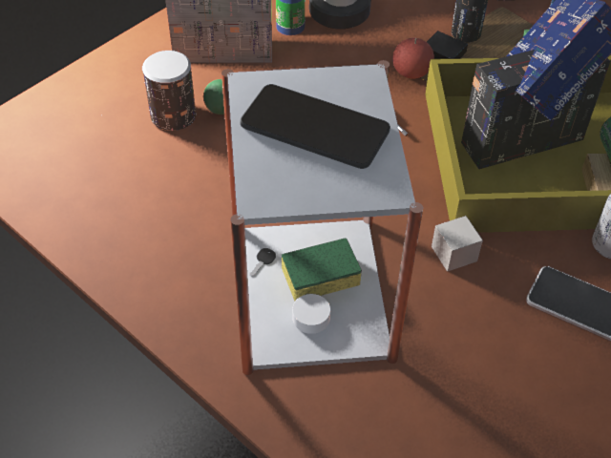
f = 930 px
Which is nearer in depth, the phone at pixel <316, 126> or the cube at pixel <456, 243>?
(A) the cube (B) the phone
Answer: (B) the phone
Is the distance from the camera to the can at pixel <169, 90> smaller than the distance from the camera to point <383, 153>?
(A) No (B) Yes
Answer: (A) No
How far back from point <376, 176> is point <529, 207> along the optical axis?
(A) 0.60 meters (B) 0.31 meters
Answer: (B) 0.31 meters
How far away does the box at pixel <447, 46> sit from the point where this was shot?
(A) 0.99 meters (B) 2.57 meters (C) 1.60 meters
Answer: (C) 1.60 meters
closer to camera: point <298, 360> or point <419, 76>?
(A) point <419, 76> (B) point <298, 360>
Answer: (B) point <298, 360>
